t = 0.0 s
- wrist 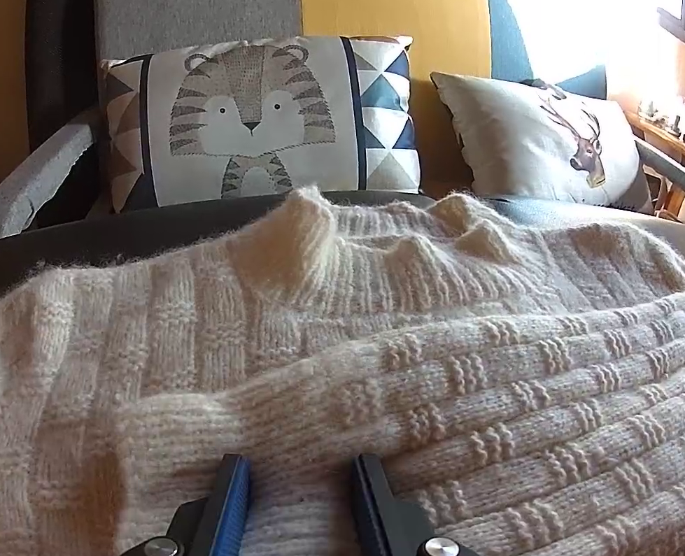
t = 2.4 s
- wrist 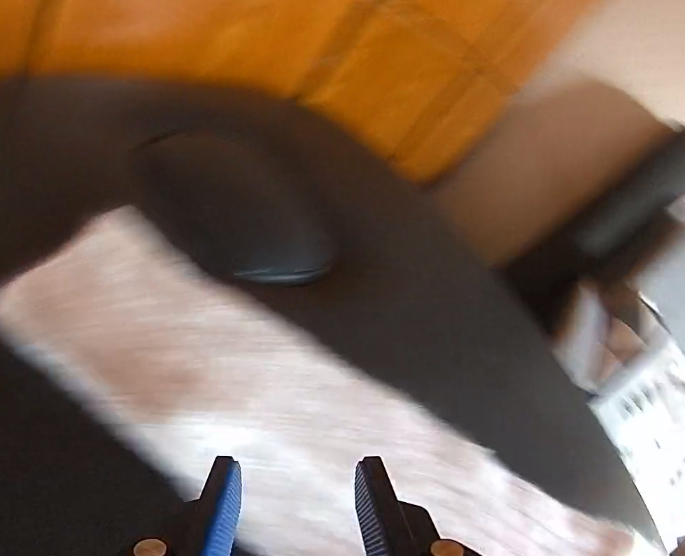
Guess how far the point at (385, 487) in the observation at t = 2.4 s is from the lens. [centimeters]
about 9.3 cm
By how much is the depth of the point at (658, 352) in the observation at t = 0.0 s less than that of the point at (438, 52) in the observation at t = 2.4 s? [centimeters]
52.1 cm
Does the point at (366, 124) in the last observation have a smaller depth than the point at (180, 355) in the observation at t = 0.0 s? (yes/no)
no
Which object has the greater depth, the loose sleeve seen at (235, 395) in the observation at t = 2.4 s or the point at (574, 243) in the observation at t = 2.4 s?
the point at (574, 243) in the observation at t = 2.4 s
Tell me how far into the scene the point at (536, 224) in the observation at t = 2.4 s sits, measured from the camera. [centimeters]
about 110.7 cm
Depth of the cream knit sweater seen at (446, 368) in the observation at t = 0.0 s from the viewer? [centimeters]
about 13.4 cm
